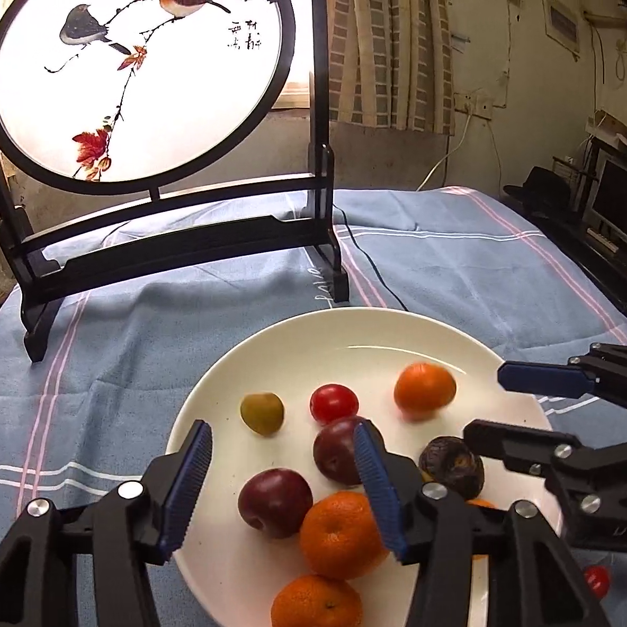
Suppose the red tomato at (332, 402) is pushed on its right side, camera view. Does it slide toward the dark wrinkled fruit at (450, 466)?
No
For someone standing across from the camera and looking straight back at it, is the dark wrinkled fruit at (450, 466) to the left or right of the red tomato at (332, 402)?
Left
